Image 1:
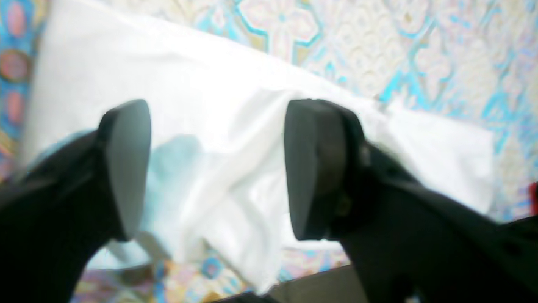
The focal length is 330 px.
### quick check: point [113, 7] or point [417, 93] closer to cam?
Point [113, 7] is closer to the camera.

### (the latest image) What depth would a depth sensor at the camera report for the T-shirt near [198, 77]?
22.6cm.

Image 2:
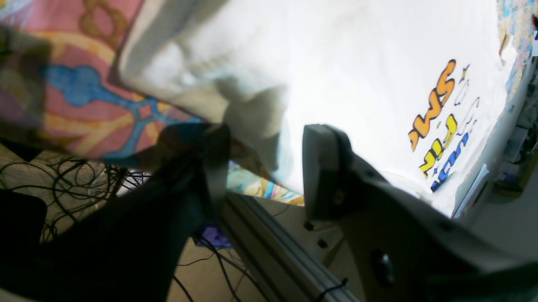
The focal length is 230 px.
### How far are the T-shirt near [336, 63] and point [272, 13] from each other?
5.3cm

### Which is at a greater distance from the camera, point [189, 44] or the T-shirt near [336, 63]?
Farther: the T-shirt near [336, 63]

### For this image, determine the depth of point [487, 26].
Its depth is about 24.8cm.

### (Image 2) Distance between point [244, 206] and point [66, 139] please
About 31.9cm.

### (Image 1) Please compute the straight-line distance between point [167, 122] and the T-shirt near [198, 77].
My estimate is 4.0cm.

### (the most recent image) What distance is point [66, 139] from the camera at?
Close to 8.0cm.

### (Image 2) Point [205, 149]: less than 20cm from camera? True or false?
True

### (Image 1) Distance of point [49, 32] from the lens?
16.8cm.

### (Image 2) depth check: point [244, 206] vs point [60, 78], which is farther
Farther: point [244, 206]

